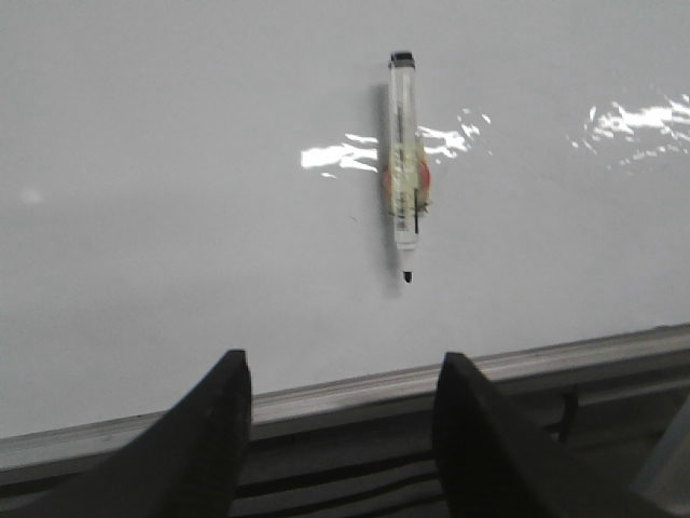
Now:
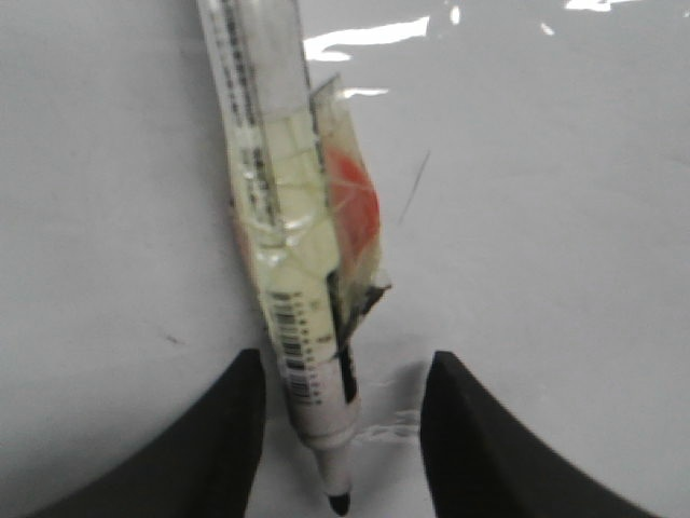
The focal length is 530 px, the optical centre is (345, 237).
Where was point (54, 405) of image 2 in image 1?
[312, 237]
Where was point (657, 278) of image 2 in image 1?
[538, 222]
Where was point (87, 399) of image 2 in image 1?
[323, 236]
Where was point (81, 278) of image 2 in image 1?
[329, 192]
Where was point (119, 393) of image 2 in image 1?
[333, 236]
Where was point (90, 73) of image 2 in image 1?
[343, 127]
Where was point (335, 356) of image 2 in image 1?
[414, 215]
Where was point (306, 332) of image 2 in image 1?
[406, 205]
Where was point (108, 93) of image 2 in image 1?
[347, 133]
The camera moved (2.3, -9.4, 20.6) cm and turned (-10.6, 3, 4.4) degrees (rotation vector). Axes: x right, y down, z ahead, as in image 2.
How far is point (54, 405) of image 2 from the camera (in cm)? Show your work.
Same point in image 1: (312, 237)
Lens distortion: small
Corrected for the turn = (312, 237) rotated by (10.6, -3, -4.4) degrees = (279, 141)
Parallax in y = 141 − 405 = -264 px
Pixels from centre = 141 − 237 = -96 px
Depth = (focal length × move down − pixels from centre × move ahead) / parallax = (530 × (-9.4) − (-96) × 20.6) / (-264) = (-4982 − (-1977.6)) / (-264) = -3004.4 / (-264) = 11.4 cm
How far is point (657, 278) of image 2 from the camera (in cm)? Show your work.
Same point in image 1: (538, 222)
Lens distortion: small
Corrected for the turn = (538, 222) rotated by (10.6, -3, -4.4) degrees = (506, 109)
Parallax in y = 109 − 278 = -169 px
Pixels from centre = 109 − 237 = -128 px
Depth = (focal length × move down − pixels from centre × move ahead) / parallax = (530 × (-9.4) − (-128) × 20.6) / (-169) = (-4982 − (-2636.8)) / (-169) = -2345.2 / (-169) = 13.9 cm
